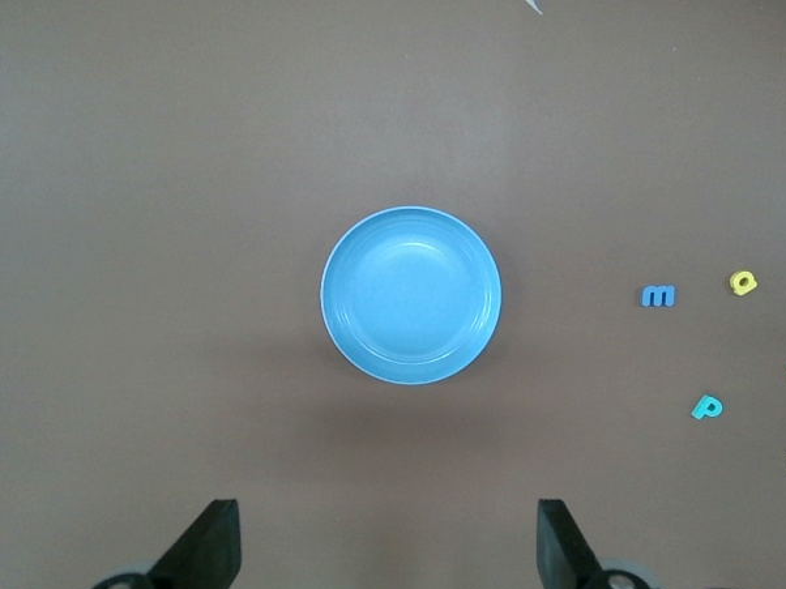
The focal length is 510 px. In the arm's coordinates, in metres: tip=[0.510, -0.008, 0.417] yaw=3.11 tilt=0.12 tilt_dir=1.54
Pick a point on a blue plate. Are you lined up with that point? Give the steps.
Blue plate: pixel (410, 294)
Where the gripper would land: (412, 297)
Gap right in the image ≈ -0.002 m
Gap up in the image ≈ 0.004 m
Image right, in the arm's axes = (cos(yaw), sin(yaw)) = (cos(3.11), sin(3.11)) = (-1.000, 0.032)
Image up, in the arm's axes = (-sin(yaw), cos(yaw)) = (-0.032, -1.000)
Move = gap right * image right + gap up * image up = -0.002 * (-1.000, 0.032) + 0.004 * (-0.032, -1.000) = (0.002, -0.004) m
Target = tip + move = (0.510, -0.008) + (0.002, -0.004) = (0.512, -0.012) m
Distance to move = sqrt(0.002^2 + (-0.004)^2) = 0.004 m
Lined up (within 0.02 m)? 0.004 < 0.02, so yes
